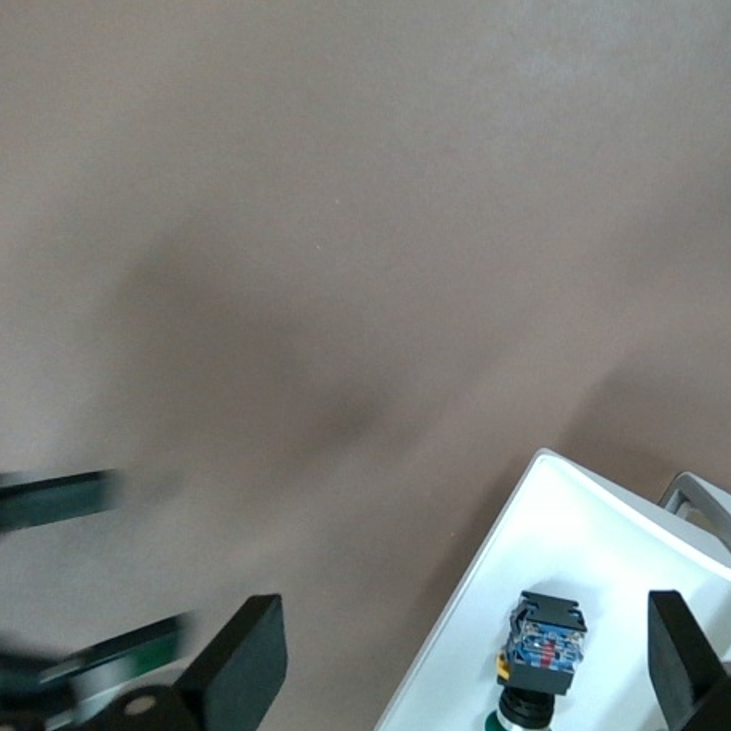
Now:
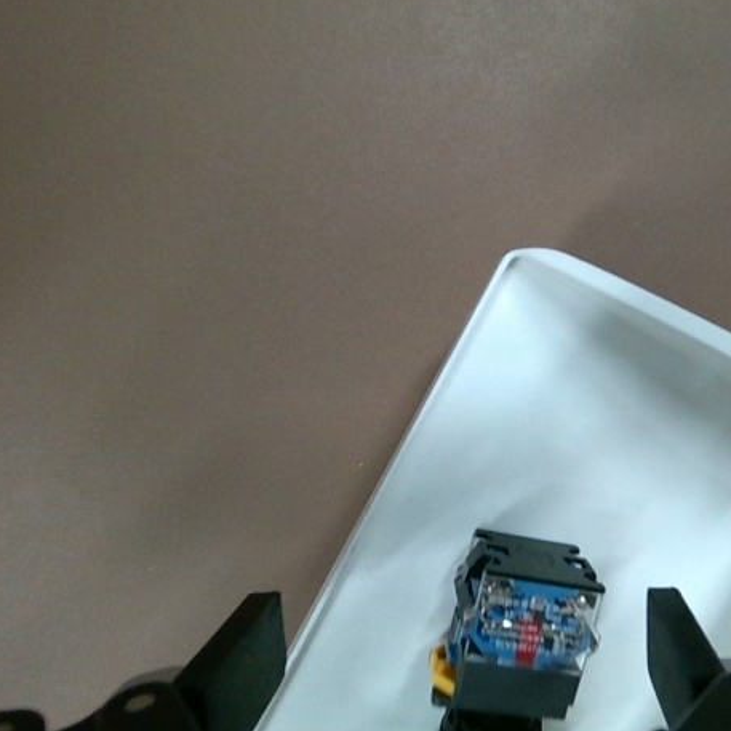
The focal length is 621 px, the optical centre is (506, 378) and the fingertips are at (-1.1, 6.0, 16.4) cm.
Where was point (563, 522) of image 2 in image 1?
[569, 590]
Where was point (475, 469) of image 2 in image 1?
[522, 560]
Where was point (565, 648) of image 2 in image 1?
[566, 659]
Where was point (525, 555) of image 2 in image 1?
[547, 608]
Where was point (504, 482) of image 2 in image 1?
[538, 567]
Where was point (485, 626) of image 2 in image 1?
[525, 645]
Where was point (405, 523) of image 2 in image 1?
[484, 587]
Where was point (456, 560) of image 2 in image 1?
[511, 607]
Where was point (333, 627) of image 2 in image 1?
[445, 639]
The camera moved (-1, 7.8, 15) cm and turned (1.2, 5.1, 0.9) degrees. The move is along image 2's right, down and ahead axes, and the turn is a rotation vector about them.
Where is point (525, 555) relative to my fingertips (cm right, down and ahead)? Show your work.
Match in image 1: (547, 608)
Lens distortion: small
Corrected for the turn = (547, 608) rotated by (-1.2, -5.1, -0.9) degrees = (495, 622)
Disparity in y = 622 - 555 = 67 px
Pixels from centre = 622 - 378 = 244 px
Depth = (focal length × move down - pixels from centre × move ahead) / disparity = (621 × 7.8 - 244 × 15) / 67 = (4843.8 - 3660) / 67 = 1183.8 / 67 = 17.7 cm
Right of the camera = (x - centre x) × depth / focal length = (525 - 506) × 17.7 / 621 = 0.5 cm
Down from the camera = (y - centre y) × depth / focal length = (555 - 378) × 17.7 / 621 = 5.0 cm
From the fingertips = (right, down, depth) - fingertips = (0.5, 5.0, 17.7) - (-1.1, 6.0, 16.4) = (1.6, -1.0, 1.3) cm
Would closing now pinch that exact spot? maybe
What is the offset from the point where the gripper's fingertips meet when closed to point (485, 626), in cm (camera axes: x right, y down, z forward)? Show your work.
Match in image 1: (525, 645)
Lens distortion: small
Corrected for the turn = (525, 645) rotated by (-1.2, -5.1, -0.9) degrees = (474, 661)
Disparity in y = 661 - 626 = 35 px
Pixels from centre = 661 - 378 = 283 px
Depth = (focal length × move down - pixels from centre × move ahead) / disparity = (621 × 7.8 - 283 × 15) / 35 = (4843.8 - 4245) / 35 = 598.8 / 35 = 17.1 cm
Right of the camera = (x - centre x) × depth / focal length = (485 - 506) × 17.1 / 621 = -0.6 cm
Down from the camera = (y - centre y) × depth / focal length = (626 - 378) × 17.1 / 621 = 6.8 cm
From the fingertips = (right, down, depth) - fingertips = (-0.6, 6.8, 17.1) - (-1.1, 6.0, 16.4) = (0.5, 0.8, 0.7) cm
Would closing now pinch that exact spot? maybe
